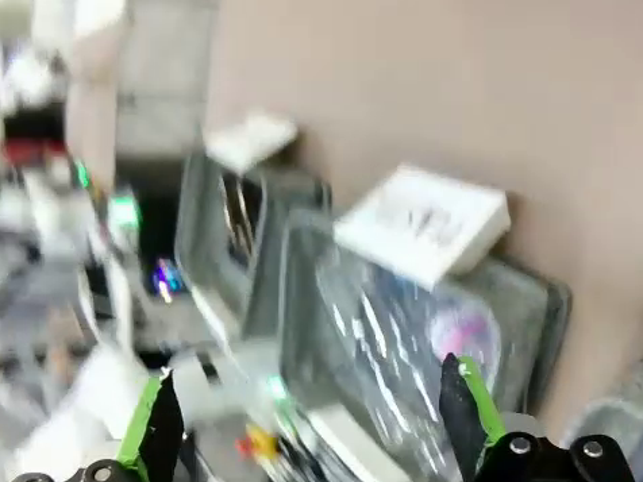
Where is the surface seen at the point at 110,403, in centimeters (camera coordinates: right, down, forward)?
(-33.9, 26.0, 71.5)

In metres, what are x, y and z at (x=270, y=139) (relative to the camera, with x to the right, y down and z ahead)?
(-0.066, -0.134, 0.643)

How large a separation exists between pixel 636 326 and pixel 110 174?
1677 mm

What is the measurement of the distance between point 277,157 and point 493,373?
0.463 meters

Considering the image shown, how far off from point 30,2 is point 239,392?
504.4 cm

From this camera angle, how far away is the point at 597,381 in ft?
1.145

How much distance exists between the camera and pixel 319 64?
625mm

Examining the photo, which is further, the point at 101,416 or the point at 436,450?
the point at 101,416

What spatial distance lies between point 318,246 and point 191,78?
2.366m

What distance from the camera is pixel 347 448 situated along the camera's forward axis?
48.1 centimetres

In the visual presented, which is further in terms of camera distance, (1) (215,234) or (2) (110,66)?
(2) (110,66)

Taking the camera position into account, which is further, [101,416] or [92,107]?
[92,107]

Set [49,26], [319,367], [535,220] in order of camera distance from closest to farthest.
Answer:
1. [535,220]
2. [319,367]
3. [49,26]

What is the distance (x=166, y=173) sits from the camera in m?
2.100

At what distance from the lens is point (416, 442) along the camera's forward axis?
49.4 centimetres

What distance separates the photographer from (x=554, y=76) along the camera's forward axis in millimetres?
369

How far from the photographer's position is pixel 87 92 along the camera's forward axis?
73.01 inches

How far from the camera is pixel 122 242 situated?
5.582 ft

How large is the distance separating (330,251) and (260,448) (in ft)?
2.033

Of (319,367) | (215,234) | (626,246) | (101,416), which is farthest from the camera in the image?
(215,234)

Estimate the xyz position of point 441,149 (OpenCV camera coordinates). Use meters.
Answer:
(0.120, -0.092, 0.479)

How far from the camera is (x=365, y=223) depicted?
442mm

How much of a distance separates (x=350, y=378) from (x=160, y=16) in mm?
2467
